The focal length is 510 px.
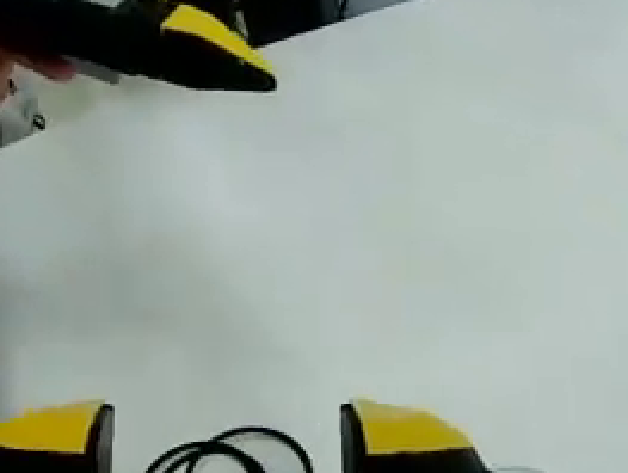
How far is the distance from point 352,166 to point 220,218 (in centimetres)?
8.9

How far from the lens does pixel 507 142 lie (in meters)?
0.307

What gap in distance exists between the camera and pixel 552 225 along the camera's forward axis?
0.238 meters

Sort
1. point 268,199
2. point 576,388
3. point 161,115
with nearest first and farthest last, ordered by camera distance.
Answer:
1. point 576,388
2. point 268,199
3. point 161,115

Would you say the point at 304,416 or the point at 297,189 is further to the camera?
the point at 297,189

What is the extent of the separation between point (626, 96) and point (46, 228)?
1.440 feet

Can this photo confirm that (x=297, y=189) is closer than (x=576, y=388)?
No

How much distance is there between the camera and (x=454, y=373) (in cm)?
18.4

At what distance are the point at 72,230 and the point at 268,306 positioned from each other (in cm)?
16.1

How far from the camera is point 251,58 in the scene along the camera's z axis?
175 mm

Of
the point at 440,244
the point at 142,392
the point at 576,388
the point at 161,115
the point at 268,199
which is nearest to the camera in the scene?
the point at 576,388

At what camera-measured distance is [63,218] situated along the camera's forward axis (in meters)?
0.322

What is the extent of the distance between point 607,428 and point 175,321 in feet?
0.622

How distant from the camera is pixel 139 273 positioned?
261 millimetres

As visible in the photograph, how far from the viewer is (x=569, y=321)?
19.0cm

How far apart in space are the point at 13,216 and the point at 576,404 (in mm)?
374

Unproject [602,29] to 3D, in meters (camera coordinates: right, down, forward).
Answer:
(0.319, -0.199, 0.444)

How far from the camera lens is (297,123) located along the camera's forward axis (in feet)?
1.244

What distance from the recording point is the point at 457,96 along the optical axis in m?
0.370

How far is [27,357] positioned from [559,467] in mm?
235

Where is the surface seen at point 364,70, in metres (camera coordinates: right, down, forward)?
(0.049, -0.149, 0.444)

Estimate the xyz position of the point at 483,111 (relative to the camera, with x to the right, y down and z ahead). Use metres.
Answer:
(0.126, -0.086, 0.346)
